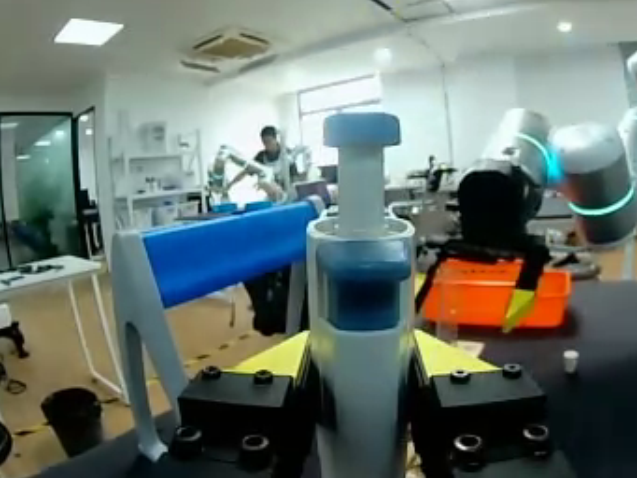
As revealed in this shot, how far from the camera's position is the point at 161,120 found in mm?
4874

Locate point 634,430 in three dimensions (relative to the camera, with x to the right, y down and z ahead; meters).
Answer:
(0.339, 0.233, 0.300)

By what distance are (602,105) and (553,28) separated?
1.36m

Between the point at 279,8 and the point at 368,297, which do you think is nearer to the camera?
the point at 368,297

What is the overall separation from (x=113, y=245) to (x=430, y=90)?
18.395 ft

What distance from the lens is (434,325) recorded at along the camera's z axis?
0.72 meters

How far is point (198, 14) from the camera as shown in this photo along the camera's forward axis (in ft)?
10.25

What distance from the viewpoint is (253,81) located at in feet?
18.17

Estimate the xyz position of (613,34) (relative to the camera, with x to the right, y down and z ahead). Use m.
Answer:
(3.663, -2.457, 3.430)

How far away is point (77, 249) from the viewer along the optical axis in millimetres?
5273

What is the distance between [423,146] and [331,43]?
2040 millimetres

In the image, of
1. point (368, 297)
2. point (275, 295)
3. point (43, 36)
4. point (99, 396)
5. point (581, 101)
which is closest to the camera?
point (368, 297)

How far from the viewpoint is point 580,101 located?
164.61 inches

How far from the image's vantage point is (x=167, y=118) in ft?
16.19

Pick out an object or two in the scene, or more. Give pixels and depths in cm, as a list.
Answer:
- pipette (359, 338): 8.2 cm

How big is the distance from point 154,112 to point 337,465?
5.44 metres

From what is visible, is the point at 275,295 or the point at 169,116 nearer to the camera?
the point at 275,295

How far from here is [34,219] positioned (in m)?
4.72
